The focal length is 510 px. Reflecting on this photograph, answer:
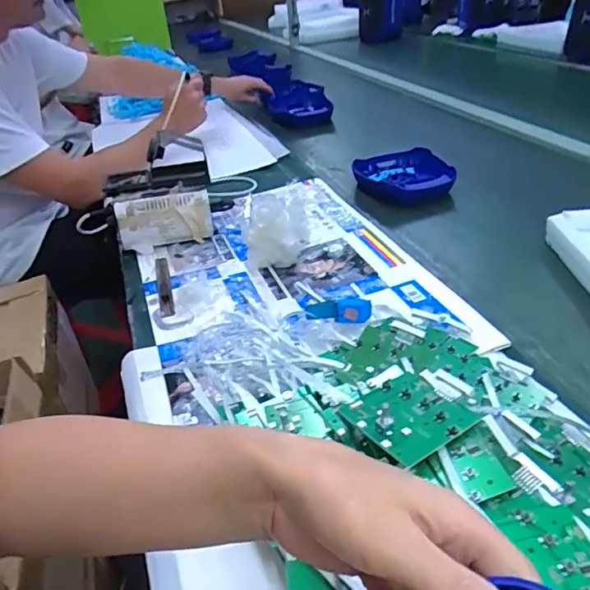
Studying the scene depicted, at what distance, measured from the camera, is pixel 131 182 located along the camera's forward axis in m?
0.83

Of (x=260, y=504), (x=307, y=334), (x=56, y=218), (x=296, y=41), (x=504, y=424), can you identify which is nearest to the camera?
(x=260, y=504)

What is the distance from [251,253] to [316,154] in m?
0.65

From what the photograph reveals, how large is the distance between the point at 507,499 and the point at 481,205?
68.4cm

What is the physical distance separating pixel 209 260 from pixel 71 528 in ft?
1.79

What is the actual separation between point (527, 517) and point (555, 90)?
1902mm

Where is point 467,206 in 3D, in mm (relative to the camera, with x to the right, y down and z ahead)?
(314, -160, 932)

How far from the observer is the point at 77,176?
1083 millimetres

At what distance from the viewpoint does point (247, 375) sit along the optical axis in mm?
521

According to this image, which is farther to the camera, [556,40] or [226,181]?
[556,40]

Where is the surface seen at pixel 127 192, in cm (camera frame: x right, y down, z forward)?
(-26.5, -16.2, 81.4)

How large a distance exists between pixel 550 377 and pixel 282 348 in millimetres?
285

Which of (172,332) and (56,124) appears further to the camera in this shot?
(56,124)

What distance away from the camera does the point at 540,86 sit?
1844mm

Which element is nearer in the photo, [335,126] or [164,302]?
[164,302]

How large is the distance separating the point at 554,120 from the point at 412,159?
1219 millimetres

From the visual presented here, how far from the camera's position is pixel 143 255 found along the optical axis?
0.85 m

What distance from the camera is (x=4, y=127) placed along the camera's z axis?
1.03 meters

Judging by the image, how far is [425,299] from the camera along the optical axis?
0.65 m

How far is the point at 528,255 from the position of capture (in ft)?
2.64

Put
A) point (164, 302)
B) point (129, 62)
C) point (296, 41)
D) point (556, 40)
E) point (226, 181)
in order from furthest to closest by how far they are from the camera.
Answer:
point (296, 41), point (556, 40), point (129, 62), point (226, 181), point (164, 302)

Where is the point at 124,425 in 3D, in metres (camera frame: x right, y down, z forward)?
(-0.096, 0.073, 0.288)

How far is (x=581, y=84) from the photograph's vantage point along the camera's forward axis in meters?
1.79
